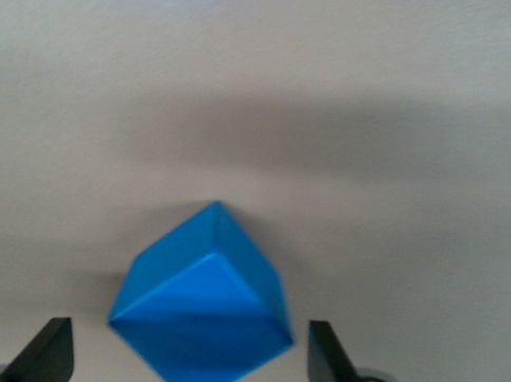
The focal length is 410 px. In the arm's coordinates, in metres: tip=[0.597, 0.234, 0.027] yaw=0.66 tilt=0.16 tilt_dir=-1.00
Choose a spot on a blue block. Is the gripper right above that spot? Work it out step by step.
Blue block: at (199, 308)
Where the gripper would land: (195, 331)
Error right in the image ≈ 0.004 m
Error up in the image ≈ 0.023 m
Image right, in the arm's axes = (cos(yaw), sin(yaw)) = (cos(0.66), sin(0.66)) = (0.790, 0.613)
Image up, in the arm's axes = (-sin(yaw), cos(yaw)) = (-0.613, 0.790)
Move = error right · image right + error up · image up = 0.004 · (0.790, 0.613) + 0.023 · (-0.613, 0.790) = (-0.011, 0.021) m
New position = tip + move = (0.597, 0.234) + (-0.011, 0.021) = (0.586, 0.255) m
Length of the move = √((-0.011)² + 0.021²) = 0.024 m
Lined up (within 0.02 m)? 0.024 ≥ 0.02, so no
